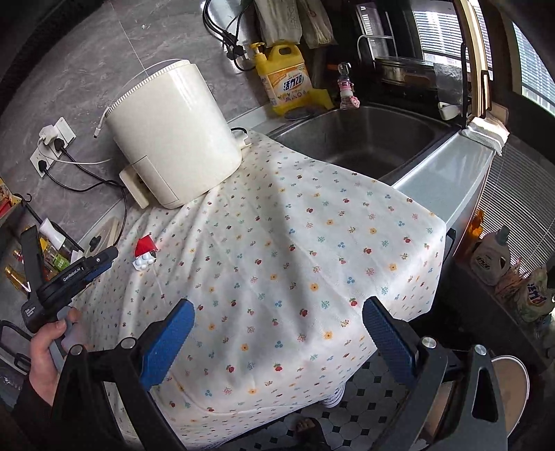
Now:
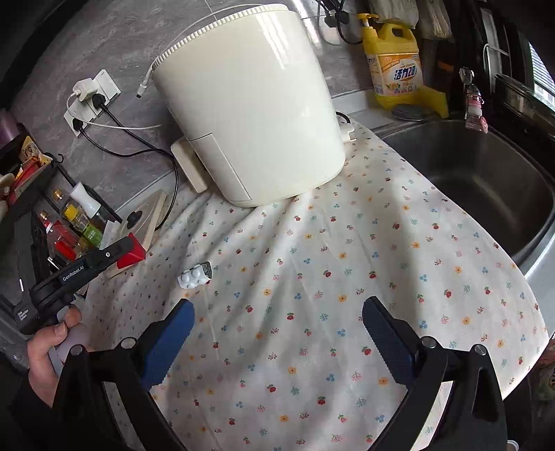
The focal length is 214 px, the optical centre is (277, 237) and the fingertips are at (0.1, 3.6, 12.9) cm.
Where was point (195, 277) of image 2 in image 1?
[145, 260]
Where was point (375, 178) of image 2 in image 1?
[260, 163]
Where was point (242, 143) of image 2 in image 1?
[166, 159]
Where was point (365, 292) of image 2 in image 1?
[253, 229]
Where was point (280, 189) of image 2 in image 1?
[197, 188]
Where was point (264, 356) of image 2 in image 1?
[193, 287]
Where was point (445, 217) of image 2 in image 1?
[308, 170]
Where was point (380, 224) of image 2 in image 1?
[261, 189]
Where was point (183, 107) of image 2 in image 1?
[126, 141]
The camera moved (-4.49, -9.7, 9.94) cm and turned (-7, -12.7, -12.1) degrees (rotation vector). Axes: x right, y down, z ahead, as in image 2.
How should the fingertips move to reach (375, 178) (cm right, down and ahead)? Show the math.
Match in image 1: (260, 163)
Lens distortion: too large to triangulate
Depth ~ 24.7 cm
Right of the camera ~ 12.7 cm
Down from the camera ~ -7.7 cm
From the fingertips = (right, down, depth) - fingertips = (12.7, -7.7, 24.7) - (0.1, 3.6, 12.9) = (12.6, -11.3, 11.8) cm
Between the fingers? no
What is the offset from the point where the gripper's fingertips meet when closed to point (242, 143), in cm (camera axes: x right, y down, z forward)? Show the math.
Match in image 1: (166, 159)
Lens distortion: too large to triangulate
Depth ~ 22.6 cm
Right of the camera ~ -3.9 cm
Down from the camera ~ -10.9 cm
From the fingertips = (right, down, depth) - fingertips = (-3.9, -10.9, 22.6) - (0.1, 3.6, 12.9) = (-4.0, -14.5, 9.7) cm
Between the fingers? no
